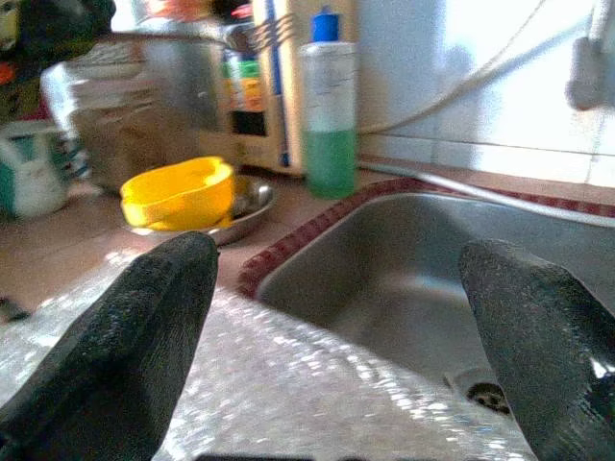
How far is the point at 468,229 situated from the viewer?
47.5 centimetres

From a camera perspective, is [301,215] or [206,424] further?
[301,215]

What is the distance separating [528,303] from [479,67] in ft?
1.611

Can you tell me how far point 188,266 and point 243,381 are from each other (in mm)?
137

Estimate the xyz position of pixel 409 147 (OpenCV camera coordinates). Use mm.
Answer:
(153, -118, 573)

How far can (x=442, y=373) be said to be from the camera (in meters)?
0.417

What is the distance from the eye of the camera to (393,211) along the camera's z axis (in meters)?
0.497

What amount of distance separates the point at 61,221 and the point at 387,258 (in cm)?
41.0

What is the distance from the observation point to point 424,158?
0.568 m

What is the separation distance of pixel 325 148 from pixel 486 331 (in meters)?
0.369

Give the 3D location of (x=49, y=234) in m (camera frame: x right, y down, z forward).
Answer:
(-0.289, 0.009, 0.431)

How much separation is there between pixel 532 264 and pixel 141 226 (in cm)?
32.8

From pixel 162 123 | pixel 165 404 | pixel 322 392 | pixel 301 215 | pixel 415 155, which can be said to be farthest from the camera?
pixel 415 155

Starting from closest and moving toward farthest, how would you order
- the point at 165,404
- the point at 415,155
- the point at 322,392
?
the point at 165,404 < the point at 322,392 < the point at 415,155

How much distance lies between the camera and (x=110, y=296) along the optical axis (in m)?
0.066

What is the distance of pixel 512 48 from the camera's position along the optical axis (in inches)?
17.85

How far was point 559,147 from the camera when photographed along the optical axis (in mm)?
466

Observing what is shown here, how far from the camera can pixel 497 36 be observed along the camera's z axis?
45.9 cm

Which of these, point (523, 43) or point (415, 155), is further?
point (415, 155)

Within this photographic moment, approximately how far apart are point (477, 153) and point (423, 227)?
0.130 m

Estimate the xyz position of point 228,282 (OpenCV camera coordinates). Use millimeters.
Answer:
(-64, 46, 316)

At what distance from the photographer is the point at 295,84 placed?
43.7 centimetres

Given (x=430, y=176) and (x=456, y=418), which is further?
(x=430, y=176)
